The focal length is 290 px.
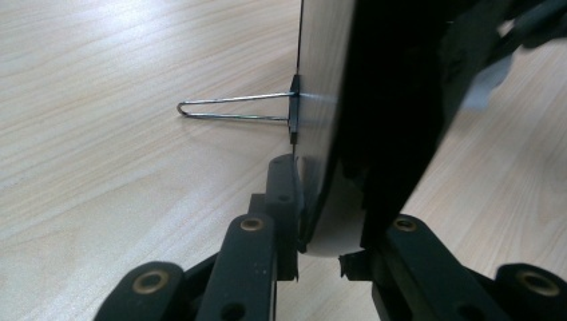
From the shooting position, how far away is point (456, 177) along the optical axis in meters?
0.209

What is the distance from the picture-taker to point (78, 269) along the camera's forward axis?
132mm

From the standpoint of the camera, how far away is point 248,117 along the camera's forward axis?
0.193m

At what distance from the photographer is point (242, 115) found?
193 mm

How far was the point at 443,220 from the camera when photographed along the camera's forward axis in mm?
189

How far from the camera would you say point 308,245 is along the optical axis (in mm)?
74

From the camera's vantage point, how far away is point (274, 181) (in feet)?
0.300

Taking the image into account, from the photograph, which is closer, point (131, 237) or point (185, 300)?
point (185, 300)

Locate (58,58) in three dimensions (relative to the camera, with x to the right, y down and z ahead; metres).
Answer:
(-0.144, -0.065, 0.183)

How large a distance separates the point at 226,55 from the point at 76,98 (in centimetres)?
10.1

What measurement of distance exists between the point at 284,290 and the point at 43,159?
14.3cm

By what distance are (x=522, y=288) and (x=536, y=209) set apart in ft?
0.693

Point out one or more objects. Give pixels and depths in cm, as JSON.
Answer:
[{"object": "binder clip", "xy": [229, 110], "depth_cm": 19.3}]

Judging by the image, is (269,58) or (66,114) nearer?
(66,114)

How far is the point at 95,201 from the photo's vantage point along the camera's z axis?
0.147 m

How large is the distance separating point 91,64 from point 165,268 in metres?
0.181

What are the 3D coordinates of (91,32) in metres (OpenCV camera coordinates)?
(-0.133, -0.088, 0.199)

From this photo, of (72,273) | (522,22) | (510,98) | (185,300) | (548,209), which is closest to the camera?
(185,300)
